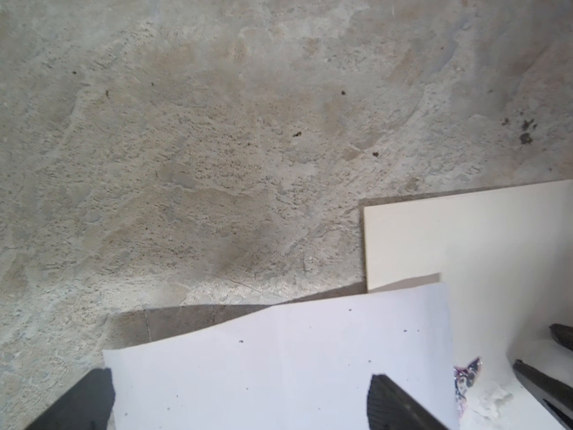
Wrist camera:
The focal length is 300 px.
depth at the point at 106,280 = 13.3 cm
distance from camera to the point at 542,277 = 17.6 cm
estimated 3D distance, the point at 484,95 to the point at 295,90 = 9.2 cm
